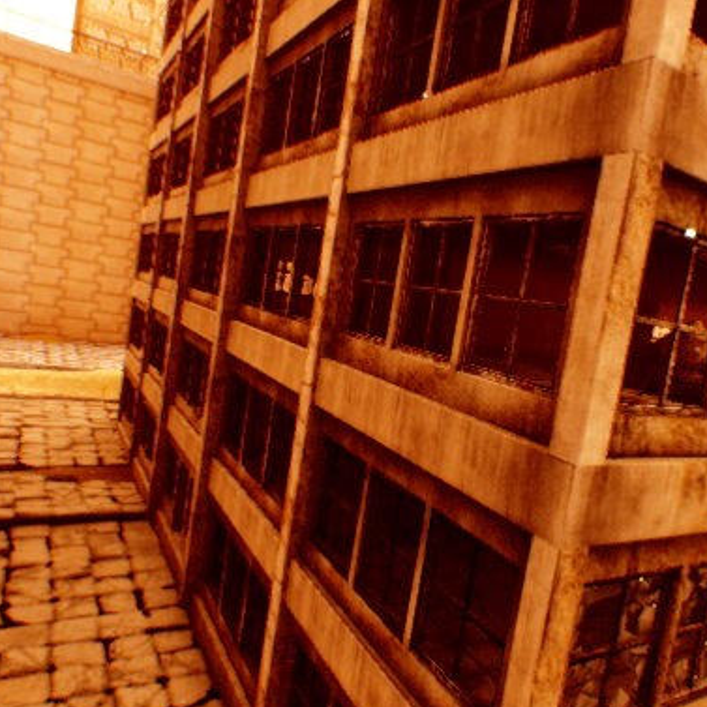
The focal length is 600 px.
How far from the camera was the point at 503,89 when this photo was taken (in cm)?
574

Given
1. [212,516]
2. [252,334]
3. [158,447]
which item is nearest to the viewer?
[252,334]

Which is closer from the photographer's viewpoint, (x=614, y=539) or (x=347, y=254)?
(x=614, y=539)

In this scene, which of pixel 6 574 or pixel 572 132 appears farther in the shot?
pixel 6 574

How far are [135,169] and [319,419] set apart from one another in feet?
134

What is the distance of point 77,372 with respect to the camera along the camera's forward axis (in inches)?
1387

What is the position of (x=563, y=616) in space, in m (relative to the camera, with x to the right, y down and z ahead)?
(1.67, 2.07, 4.54)

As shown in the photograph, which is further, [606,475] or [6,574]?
[6,574]

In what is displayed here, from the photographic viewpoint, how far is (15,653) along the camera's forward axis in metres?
11.6

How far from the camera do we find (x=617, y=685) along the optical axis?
6721 mm

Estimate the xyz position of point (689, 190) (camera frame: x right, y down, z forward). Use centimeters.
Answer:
(274, -133, 459)

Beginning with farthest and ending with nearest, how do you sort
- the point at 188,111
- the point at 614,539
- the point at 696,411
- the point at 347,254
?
the point at 188,111 → the point at 347,254 → the point at 696,411 → the point at 614,539

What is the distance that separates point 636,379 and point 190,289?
40.7 feet

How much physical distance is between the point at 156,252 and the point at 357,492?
43.6 feet

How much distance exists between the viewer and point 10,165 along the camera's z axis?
136 feet

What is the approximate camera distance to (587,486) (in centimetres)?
442

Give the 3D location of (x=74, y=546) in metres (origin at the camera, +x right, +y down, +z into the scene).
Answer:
(-6.86, 4.85, 16.01)

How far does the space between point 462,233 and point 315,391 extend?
18.5ft

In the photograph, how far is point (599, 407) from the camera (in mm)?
4348

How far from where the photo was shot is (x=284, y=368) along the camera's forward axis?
32.9 feet

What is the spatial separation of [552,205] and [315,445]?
5204 millimetres

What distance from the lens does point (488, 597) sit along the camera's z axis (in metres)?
8.56

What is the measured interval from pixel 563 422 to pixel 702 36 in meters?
7.46
